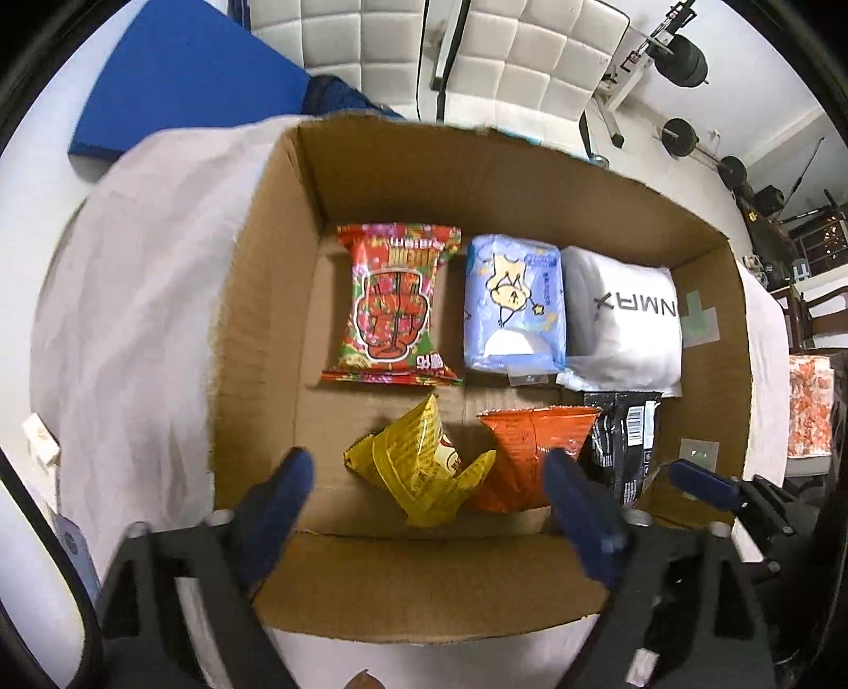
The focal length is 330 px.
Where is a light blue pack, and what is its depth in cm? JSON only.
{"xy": [514, 305], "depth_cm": 21.3}
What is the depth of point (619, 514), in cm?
7.3
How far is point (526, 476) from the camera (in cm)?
18.2
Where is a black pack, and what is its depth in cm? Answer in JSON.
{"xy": [626, 444], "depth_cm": 20.9}
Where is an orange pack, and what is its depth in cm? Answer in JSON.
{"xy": [524, 450], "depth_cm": 18.4}
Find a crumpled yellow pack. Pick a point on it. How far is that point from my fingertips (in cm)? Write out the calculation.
Where the fingertips would meet: pixel (424, 445), depth ≈ 13.1 cm
Crumpled yellow pack: pixel (420, 467), depth ≈ 16.8 cm
Forward = object depth - fingertip depth = 16.8 - 13.1 = 3.7 cm
Right of the fingertips ≈ -0.3 cm
Down from the fingertips ≈ 2.2 cm
Distance = √(forward² + right² + down²) = √(3.7² + (-0.3)² + 2.2²) = 4.3 cm
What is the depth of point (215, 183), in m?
0.207
